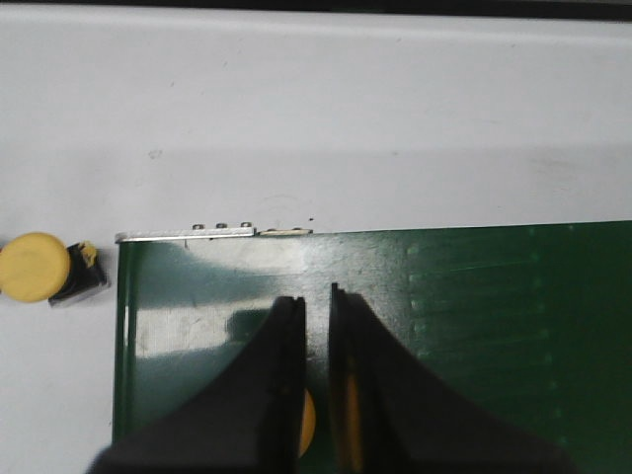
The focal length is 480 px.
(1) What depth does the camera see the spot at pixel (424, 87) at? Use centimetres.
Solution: about 39.1 centimetres
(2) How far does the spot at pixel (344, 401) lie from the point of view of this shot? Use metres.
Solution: about 0.101 metres
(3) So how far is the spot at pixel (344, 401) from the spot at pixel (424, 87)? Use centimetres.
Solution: about 33.3 centimetres
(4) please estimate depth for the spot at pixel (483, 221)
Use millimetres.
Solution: about 369 millimetres
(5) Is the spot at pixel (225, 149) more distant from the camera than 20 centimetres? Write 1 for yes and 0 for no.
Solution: 1
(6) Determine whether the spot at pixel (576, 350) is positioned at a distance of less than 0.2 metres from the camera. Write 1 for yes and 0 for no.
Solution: 0
